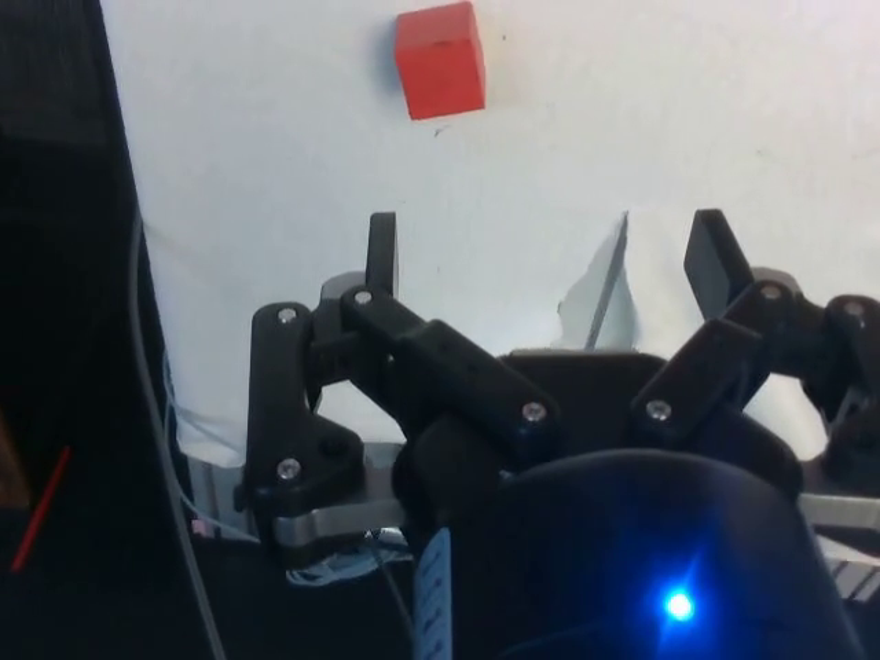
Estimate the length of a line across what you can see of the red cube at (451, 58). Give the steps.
Physical span ≈ 5.2 cm
Endpoints: (398, 70), (481, 53)
Apparent span = √((481 - 398)² + (70 - 53)²) = 85 px
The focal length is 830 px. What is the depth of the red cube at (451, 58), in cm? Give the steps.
Depth = focal length · physical span / apparent span = 830 · 5.2 / 85 = 50.8 cm
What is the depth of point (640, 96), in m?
0.575
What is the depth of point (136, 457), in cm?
107.4
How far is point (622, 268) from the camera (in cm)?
67.2
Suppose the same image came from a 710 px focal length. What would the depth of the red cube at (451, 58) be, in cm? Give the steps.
Depth = focal length · physical span / apparent span = 710 · 5.2 / 85 = 43.4 cm
